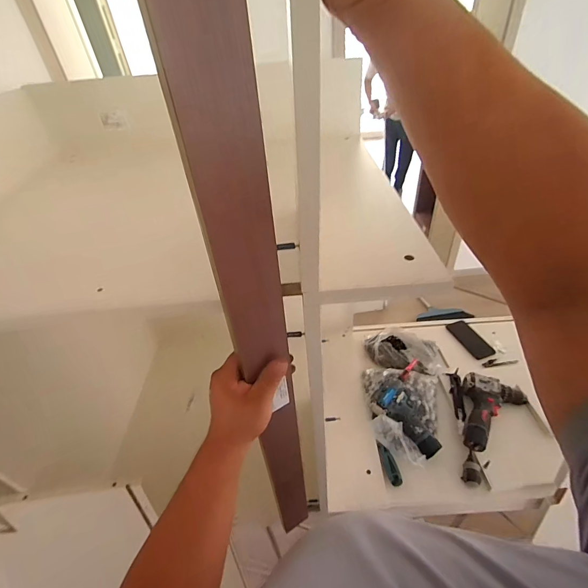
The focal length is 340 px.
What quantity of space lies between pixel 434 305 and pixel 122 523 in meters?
1.993

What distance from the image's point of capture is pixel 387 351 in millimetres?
1053

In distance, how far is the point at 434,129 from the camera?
23.3cm

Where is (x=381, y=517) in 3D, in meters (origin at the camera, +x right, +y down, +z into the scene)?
(0.111, 0.285, 0.421)

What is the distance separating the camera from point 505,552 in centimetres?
25.8

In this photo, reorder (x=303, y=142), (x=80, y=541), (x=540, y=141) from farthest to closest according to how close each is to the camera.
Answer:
(x=80, y=541) > (x=303, y=142) > (x=540, y=141)

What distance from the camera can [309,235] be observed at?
311 mm

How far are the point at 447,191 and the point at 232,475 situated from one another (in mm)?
387

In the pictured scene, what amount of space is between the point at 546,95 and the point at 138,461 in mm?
1156

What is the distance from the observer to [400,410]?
873 millimetres

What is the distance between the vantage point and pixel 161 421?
1062mm

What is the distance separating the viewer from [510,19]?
5.865 feet

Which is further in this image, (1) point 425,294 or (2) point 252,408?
(1) point 425,294

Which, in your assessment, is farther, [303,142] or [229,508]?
[229,508]

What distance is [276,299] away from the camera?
35.1 cm

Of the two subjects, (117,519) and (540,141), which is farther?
(117,519)

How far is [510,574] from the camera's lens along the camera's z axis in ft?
0.760

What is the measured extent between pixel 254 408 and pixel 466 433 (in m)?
0.711

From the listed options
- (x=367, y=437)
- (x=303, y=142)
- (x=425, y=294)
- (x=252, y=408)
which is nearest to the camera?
(x=303, y=142)

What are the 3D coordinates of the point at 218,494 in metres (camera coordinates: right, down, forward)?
(-0.089, 0.238, 0.398)

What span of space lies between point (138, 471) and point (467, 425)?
3.026 feet

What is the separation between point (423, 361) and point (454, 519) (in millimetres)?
468

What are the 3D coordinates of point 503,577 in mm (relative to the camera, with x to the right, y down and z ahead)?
(149, 202, 232)
